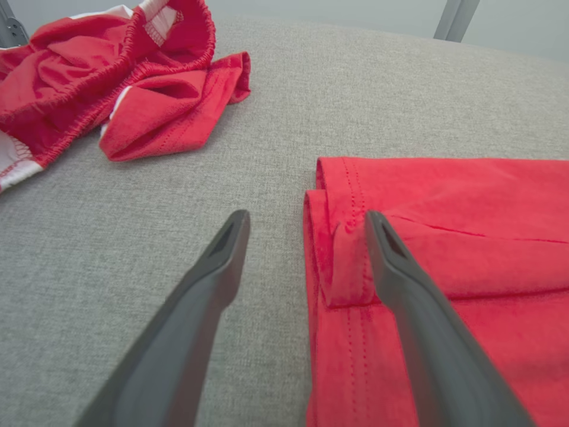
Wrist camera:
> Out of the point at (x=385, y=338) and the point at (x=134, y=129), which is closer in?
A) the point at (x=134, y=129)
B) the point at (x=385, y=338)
B
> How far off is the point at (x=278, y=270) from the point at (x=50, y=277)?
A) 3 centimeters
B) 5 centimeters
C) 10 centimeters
C
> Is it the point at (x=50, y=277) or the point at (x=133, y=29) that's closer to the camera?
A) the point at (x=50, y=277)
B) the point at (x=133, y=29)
A
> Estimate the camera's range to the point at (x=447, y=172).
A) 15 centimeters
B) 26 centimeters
A
